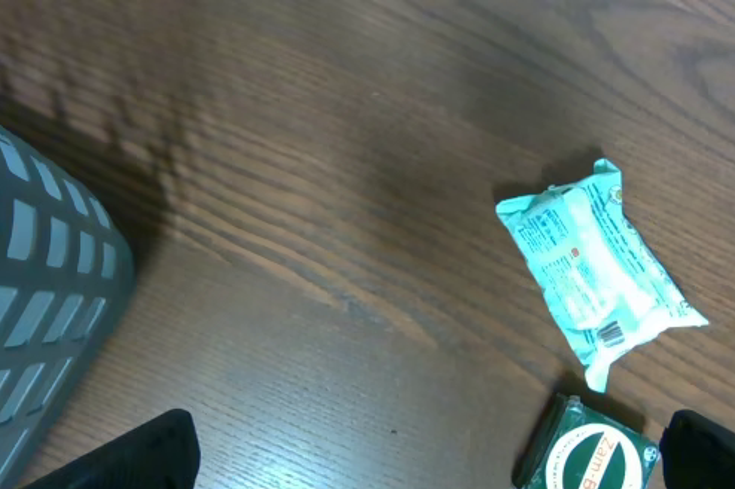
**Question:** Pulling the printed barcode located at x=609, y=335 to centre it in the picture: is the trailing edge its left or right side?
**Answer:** right

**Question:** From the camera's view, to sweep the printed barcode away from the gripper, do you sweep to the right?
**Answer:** yes

